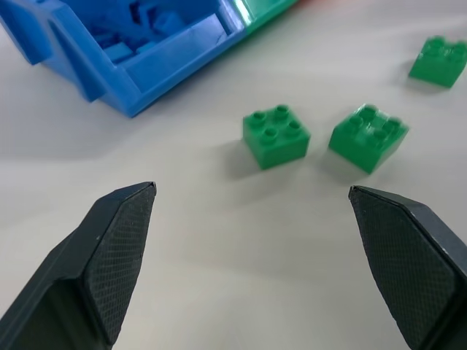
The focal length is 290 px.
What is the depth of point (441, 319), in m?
0.061
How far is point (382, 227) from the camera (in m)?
0.082
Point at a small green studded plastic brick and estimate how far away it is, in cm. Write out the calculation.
Location: (276, 138)
Opposite edges: (247, 144), (303, 126)
Apparent span = sqrt((303 - 247)**2 + (144 - 126)**2) = 59 px
Physical span ~ 3.6 cm
Depth = focal length * physical span / apparent span = 290 * 3.6 / 59 = 17.7 cm
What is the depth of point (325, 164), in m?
0.176
